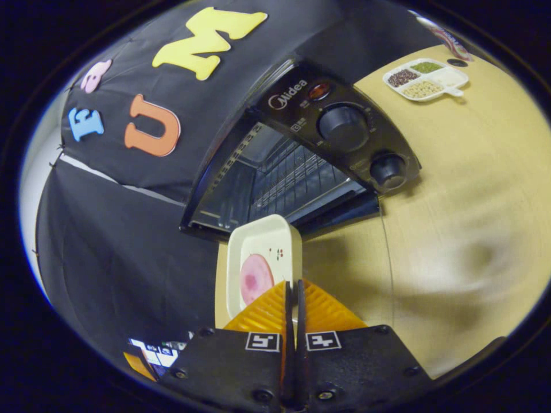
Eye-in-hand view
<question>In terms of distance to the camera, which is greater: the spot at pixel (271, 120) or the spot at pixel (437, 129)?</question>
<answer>The spot at pixel (437, 129)</answer>
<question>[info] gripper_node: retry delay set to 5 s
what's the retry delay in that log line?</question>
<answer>5 seconds</answer>
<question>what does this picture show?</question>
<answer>it's a fisheye view of a gripper near a white tray with a pink item on it, in front of a black toaster oven on a wooden table.</answer>
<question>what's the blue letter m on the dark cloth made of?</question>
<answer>the letter m is actually yellow, not blue, and it looks like foam or something similar.</answer>
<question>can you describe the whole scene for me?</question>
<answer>a black midea toaster oven sits on a light wooden table, with a white tray holding something pink in front of it and a divided dish of small bits off to the right. a dark cloth with colourful letters on it hangs behind and to the left. a gripper with orange fingers reaches in from the bottom.</answer>
